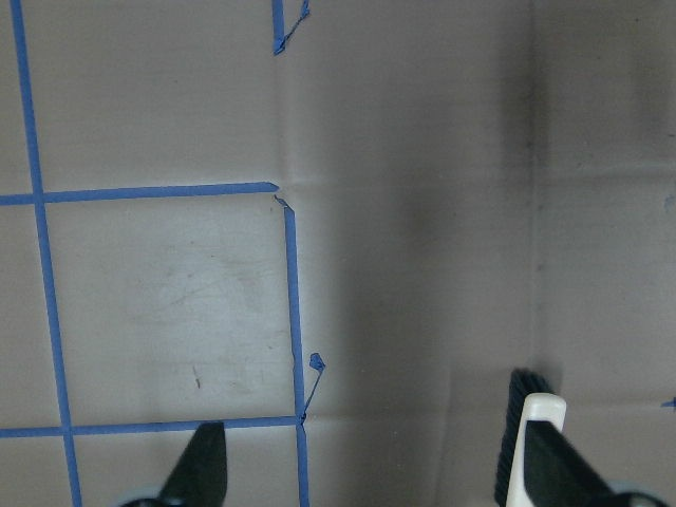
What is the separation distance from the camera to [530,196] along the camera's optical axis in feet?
1.57

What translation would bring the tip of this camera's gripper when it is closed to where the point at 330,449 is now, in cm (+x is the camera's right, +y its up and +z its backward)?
(-2.4, -14.5, -35.0)

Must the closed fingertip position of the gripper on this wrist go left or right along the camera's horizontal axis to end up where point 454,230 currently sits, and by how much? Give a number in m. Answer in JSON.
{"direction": "right", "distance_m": 0.100}

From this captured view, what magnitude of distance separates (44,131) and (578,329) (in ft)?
1.83

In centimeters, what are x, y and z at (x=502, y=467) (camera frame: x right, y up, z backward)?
(16.9, -22.2, -51.3)

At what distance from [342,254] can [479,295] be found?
0.468 ft

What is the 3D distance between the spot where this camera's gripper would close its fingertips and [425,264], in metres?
0.34

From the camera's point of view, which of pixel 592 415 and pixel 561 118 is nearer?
pixel 561 118

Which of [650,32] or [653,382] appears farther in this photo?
[653,382]

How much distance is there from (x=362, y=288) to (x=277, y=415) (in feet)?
0.52

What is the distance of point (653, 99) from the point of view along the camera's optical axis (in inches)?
18.43

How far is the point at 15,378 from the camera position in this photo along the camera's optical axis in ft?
1.63

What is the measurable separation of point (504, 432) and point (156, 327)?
1.223 ft

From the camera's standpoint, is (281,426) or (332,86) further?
(281,426)

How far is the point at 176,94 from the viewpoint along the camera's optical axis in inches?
18.21

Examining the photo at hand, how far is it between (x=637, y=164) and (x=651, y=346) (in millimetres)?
187

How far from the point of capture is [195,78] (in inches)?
18.14

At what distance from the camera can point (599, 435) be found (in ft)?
1.68

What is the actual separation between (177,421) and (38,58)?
1.238ft

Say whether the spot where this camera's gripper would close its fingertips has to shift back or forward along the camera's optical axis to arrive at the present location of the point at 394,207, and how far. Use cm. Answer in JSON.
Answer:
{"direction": "forward", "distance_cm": 31.9}

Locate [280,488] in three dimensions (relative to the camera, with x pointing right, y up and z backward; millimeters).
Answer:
(-63, -245, -515)

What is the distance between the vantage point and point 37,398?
0.50m

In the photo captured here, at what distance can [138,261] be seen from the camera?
48.3cm

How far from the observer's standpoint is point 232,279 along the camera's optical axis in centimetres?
48.7

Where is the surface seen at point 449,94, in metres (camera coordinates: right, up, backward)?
(0.103, 0.153, -0.465)
